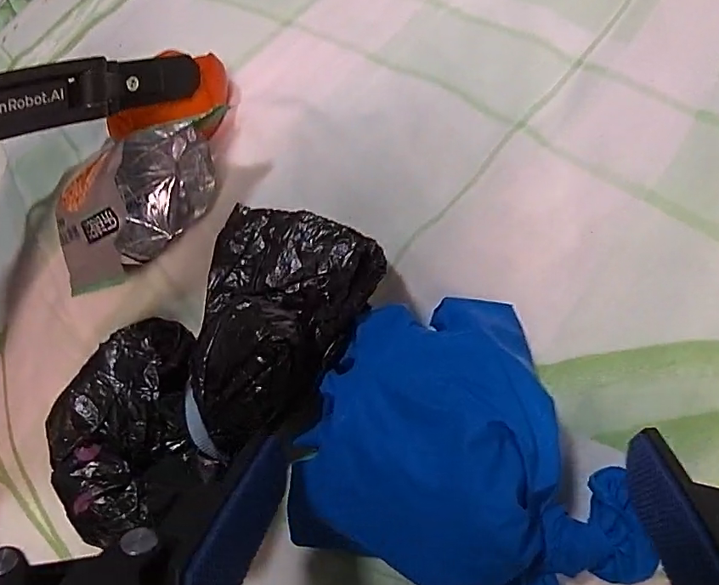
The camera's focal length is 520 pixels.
- From where the camera stands, is the surface at (x=328, y=289) or the surface at (x=345, y=486) closer? Reply in plain English.
- Closer: the surface at (x=345, y=486)
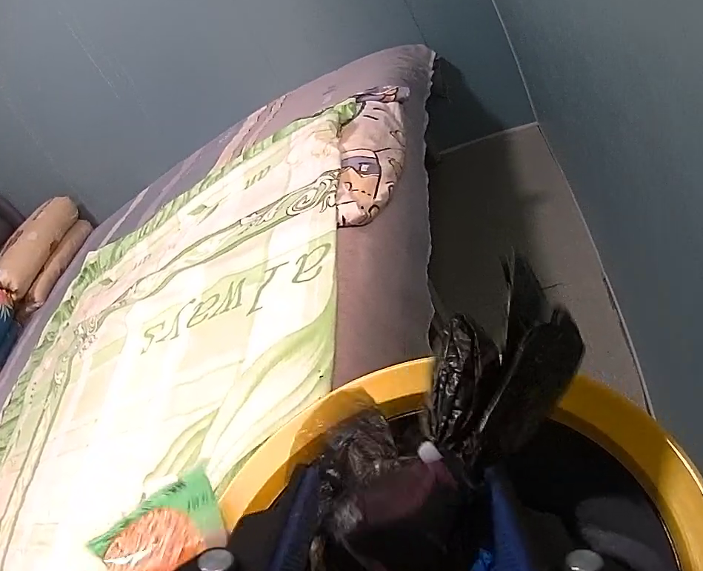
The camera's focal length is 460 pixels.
- From where the camera stands, is the surface at (x=300, y=284) or the surface at (x=197, y=112) closer? Reply in plain English.
- Closer: the surface at (x=300, y=284)
